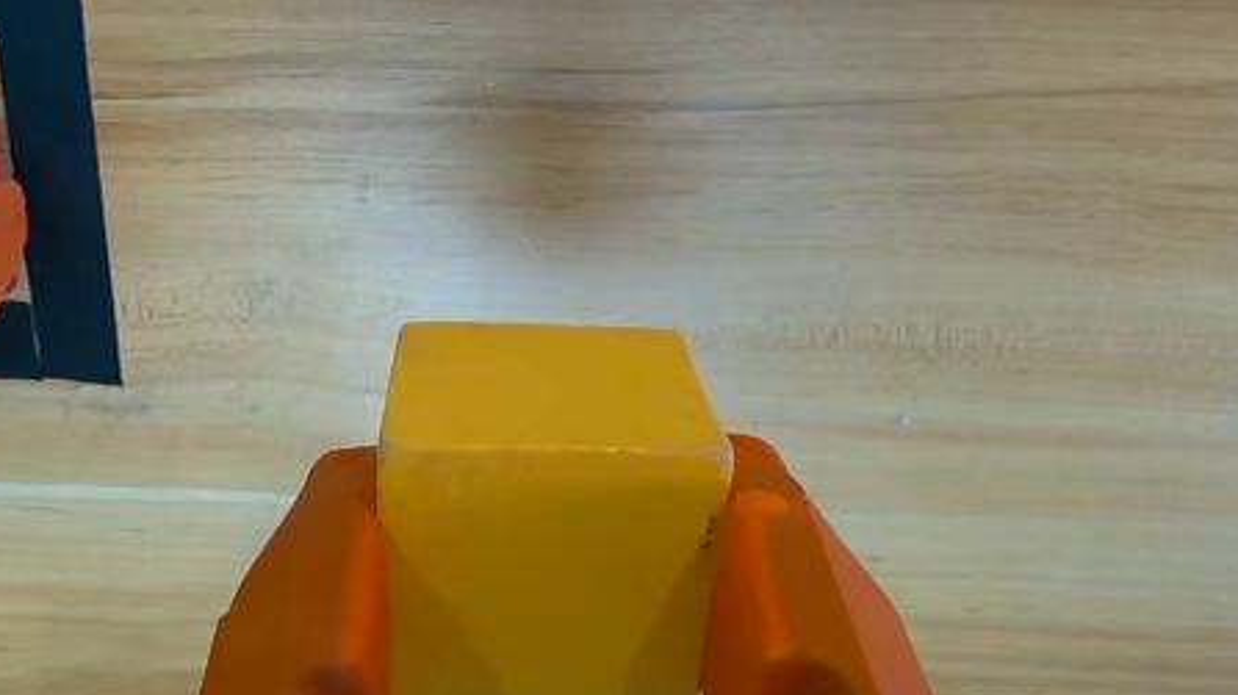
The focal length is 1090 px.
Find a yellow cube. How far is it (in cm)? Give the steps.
Pixel: (555, 461)
Edge pixels: (386, 530), (715, 530)
Apparent size = 715 − 386 = 329 px
Real size ≈ 3.8 cm
Distance = focal length × real size / apparent size = 1090 × 3.8 / 329 = 12.6 cm
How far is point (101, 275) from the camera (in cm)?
25.2
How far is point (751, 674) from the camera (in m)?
0.108
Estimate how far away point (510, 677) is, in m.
0.135
